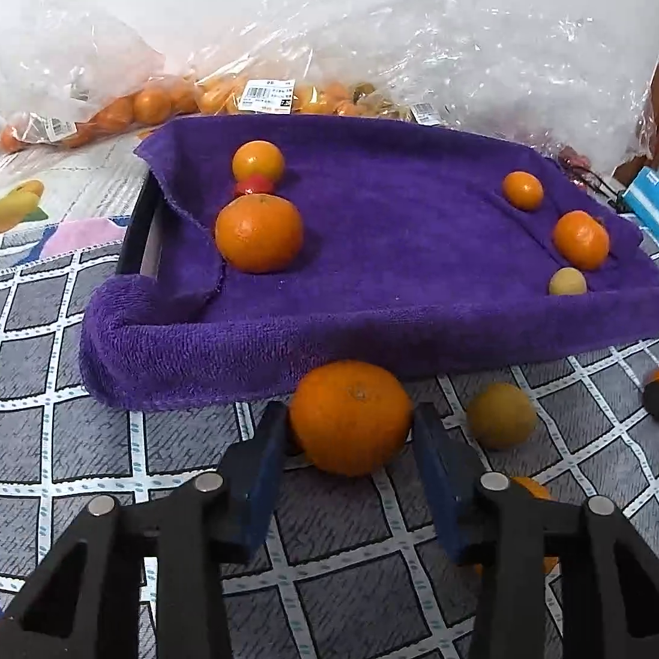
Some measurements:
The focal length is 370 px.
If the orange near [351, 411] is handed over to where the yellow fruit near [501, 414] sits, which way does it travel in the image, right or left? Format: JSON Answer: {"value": "right"}
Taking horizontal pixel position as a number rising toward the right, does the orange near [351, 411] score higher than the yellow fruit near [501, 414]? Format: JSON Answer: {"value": "no"}
